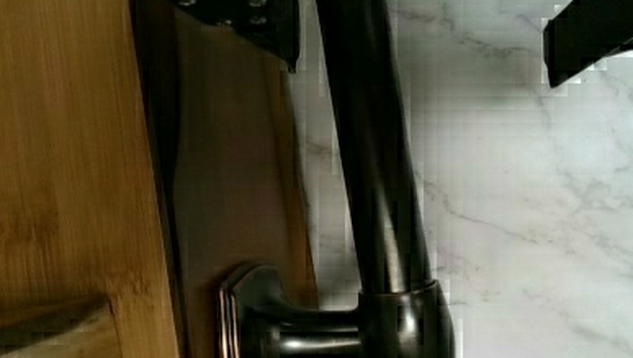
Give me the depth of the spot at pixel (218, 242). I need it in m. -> 0.148 metres
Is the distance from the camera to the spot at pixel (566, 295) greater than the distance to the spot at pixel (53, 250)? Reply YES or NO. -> YES
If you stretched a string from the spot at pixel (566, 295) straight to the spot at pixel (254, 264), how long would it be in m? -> 0.135 metres
